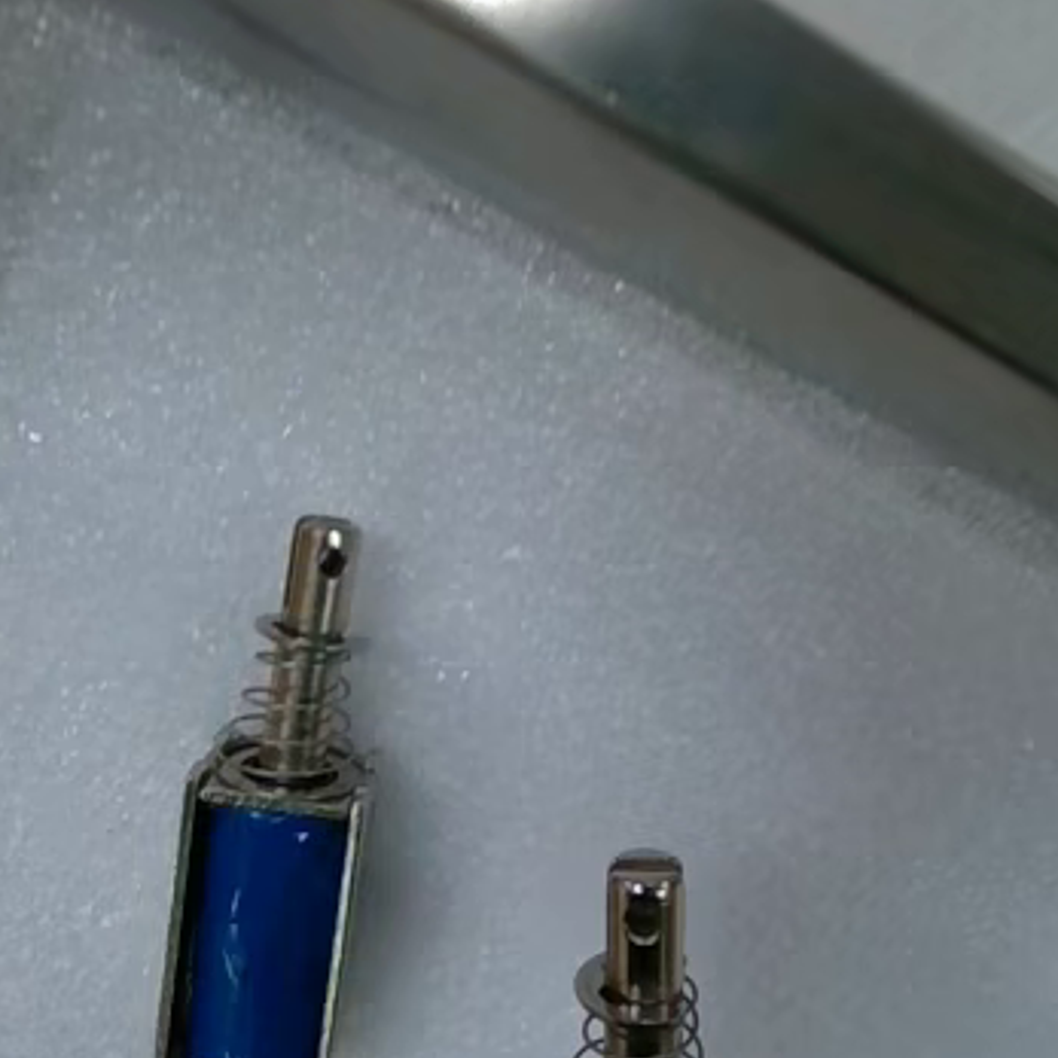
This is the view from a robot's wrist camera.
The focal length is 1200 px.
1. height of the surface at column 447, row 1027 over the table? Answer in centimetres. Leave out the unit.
0.0
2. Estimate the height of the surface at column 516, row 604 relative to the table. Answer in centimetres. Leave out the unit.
0.0
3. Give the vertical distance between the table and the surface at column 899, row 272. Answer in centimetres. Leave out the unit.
2.4
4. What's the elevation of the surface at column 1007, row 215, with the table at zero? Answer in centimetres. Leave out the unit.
2.6
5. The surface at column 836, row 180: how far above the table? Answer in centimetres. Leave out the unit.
2.6
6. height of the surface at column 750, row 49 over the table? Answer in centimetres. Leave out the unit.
2.6
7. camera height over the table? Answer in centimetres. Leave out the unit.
11.0
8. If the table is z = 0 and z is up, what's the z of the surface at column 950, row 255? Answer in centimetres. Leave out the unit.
2.5
